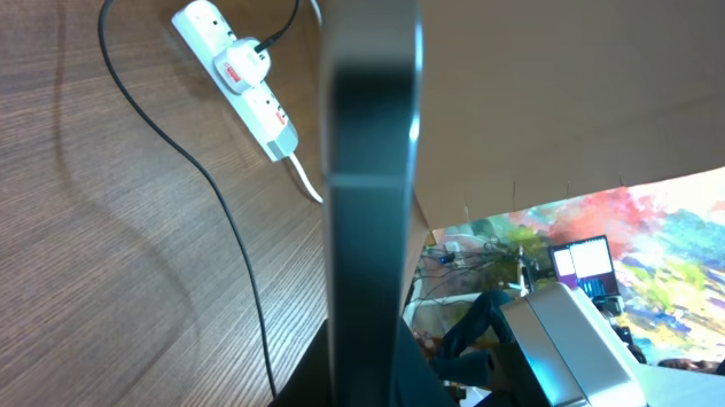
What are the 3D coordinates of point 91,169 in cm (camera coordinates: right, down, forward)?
(-22.7, -2.9, 30.9)

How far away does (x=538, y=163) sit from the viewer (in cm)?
80.3

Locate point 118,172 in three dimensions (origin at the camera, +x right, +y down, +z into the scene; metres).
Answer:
(-0.216, -0.027, 0.328)

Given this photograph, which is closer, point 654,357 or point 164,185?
point 164,185

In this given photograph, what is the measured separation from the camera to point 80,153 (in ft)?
0.999

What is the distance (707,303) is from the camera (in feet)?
7.177

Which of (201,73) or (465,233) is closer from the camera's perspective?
(201,73)

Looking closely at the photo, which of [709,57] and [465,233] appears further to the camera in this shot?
[465,233]

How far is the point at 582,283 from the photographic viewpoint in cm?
232.0

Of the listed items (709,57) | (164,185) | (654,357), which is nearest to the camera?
(164,185)

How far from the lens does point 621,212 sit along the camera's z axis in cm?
218.0

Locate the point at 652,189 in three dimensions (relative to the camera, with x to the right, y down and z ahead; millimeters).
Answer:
(1632, -77, 2068)

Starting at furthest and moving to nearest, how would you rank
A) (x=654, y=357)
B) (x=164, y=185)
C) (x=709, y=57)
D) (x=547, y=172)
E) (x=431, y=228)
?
(x=654, y=357), (x=431, y=228), (x=547, y=172), (x=709, y=57), (x=164, y=185)

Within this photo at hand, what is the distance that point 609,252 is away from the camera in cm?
222.0

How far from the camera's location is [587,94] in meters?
0.706

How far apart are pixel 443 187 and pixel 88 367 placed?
2.543 ft

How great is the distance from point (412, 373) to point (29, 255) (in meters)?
0.315

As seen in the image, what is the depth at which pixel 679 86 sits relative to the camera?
65.2cm

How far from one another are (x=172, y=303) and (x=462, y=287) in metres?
2.529

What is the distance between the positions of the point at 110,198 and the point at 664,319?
118.91 inches

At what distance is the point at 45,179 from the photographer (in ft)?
0.918

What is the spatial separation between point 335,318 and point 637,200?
2608 mm

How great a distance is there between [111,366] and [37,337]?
0.187 feet
